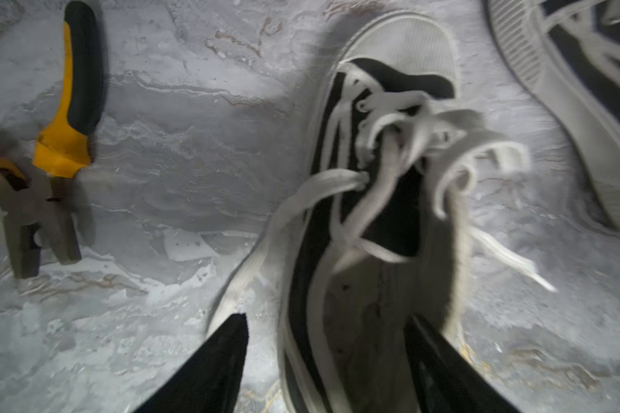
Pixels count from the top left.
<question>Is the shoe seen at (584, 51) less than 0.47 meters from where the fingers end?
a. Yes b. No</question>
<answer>a</answer>
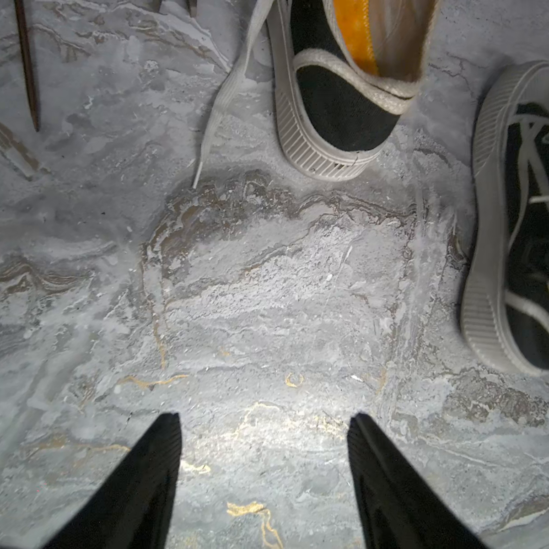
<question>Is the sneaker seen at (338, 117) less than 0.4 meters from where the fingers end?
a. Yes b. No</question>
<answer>a</answer>
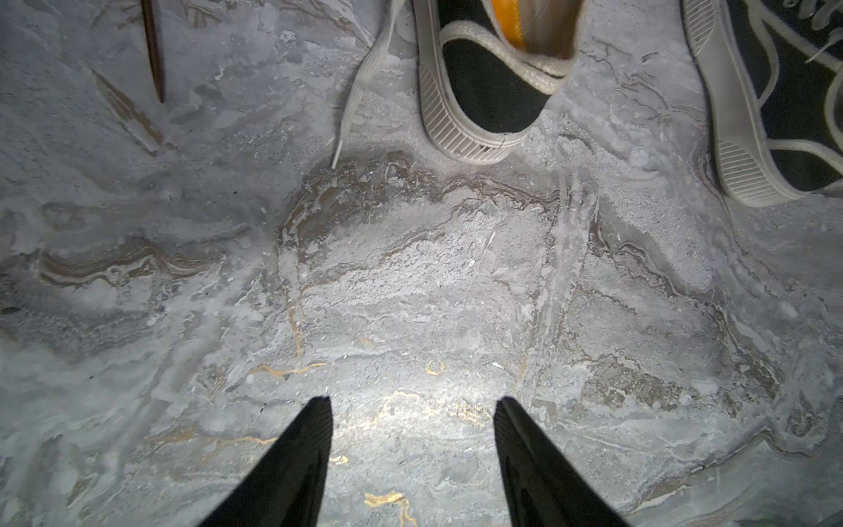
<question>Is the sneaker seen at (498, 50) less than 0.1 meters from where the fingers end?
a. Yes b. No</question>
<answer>b</answer>
